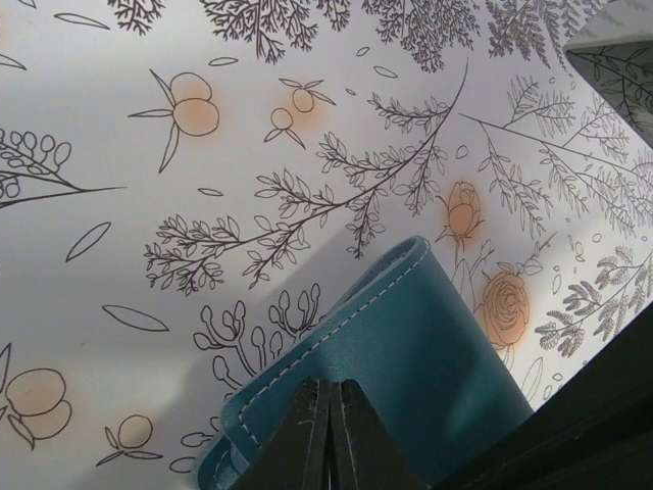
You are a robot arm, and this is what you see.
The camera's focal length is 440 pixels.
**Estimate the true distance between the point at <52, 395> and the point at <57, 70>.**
Around 6.4 centimeters

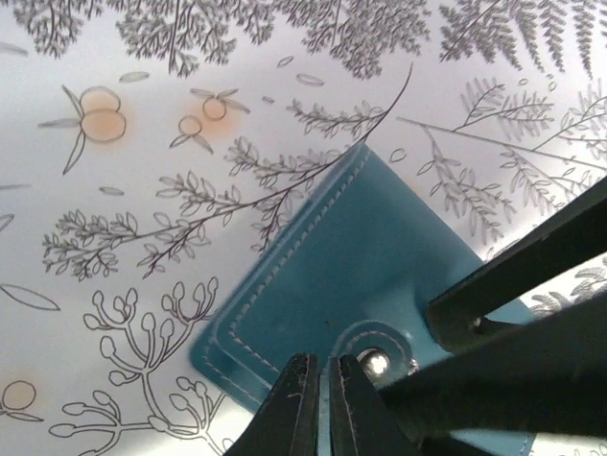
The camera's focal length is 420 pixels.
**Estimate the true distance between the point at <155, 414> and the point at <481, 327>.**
Around 9.4 centimeters

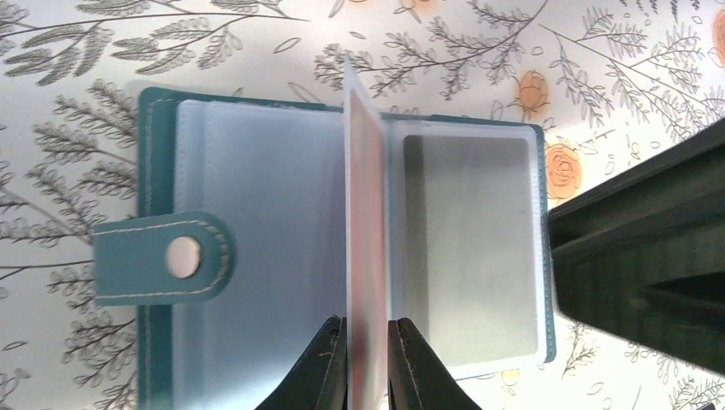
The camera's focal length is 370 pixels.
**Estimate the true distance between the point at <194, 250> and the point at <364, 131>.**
Around 6.0 centimeters

